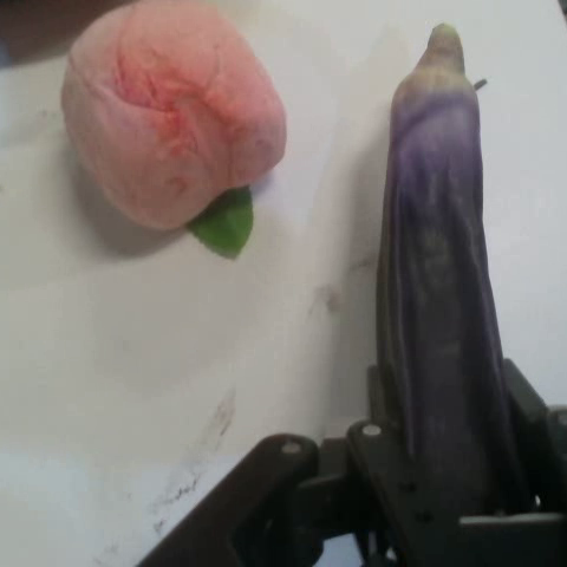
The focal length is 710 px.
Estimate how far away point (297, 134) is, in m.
0.275
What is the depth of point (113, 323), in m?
0.250
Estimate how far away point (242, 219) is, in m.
0.262
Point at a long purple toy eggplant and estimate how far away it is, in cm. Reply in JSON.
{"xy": [438, 341], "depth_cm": 16.7}
